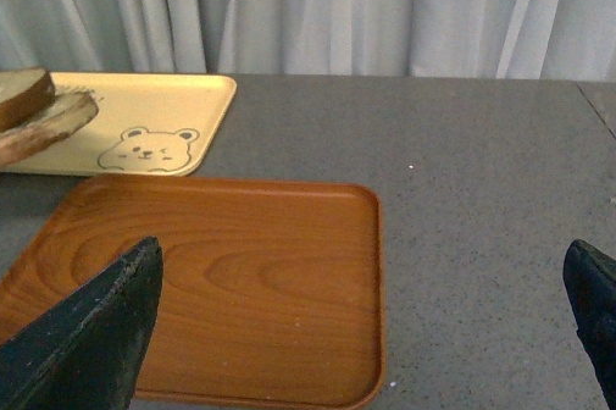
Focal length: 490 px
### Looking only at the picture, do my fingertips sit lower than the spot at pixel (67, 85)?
yes

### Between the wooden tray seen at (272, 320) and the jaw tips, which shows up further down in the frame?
the wooden tray seen at (272, 320)

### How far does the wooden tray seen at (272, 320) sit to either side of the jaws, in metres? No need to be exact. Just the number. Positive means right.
-0.05

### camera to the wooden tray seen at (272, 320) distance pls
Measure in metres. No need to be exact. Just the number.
0.36

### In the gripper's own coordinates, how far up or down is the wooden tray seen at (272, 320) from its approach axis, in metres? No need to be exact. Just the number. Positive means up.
-0.23

